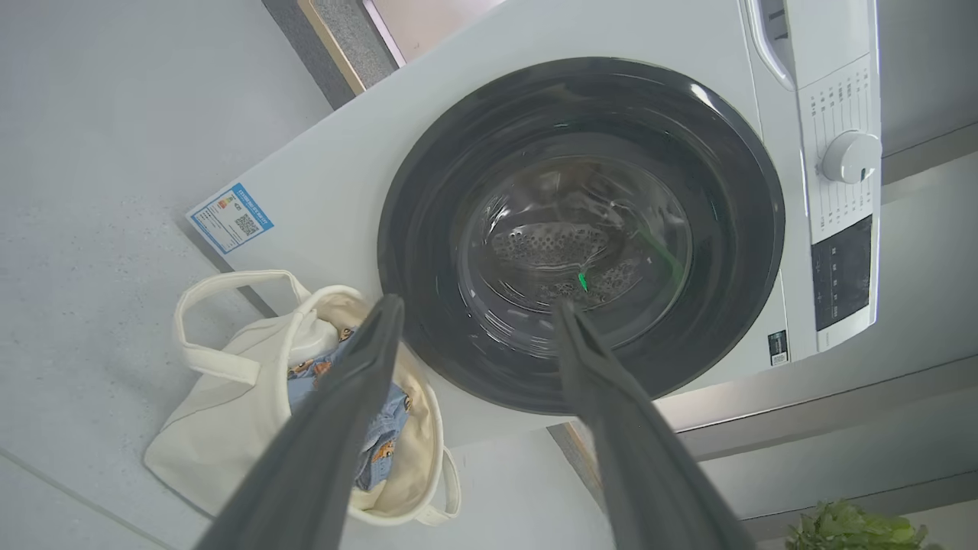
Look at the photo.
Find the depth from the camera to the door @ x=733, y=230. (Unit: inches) 17.5 in.
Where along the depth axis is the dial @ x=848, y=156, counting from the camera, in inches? 15.4 in.
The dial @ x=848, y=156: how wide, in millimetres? 62 mm.
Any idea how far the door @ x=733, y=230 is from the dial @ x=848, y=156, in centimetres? 13.5 cm.
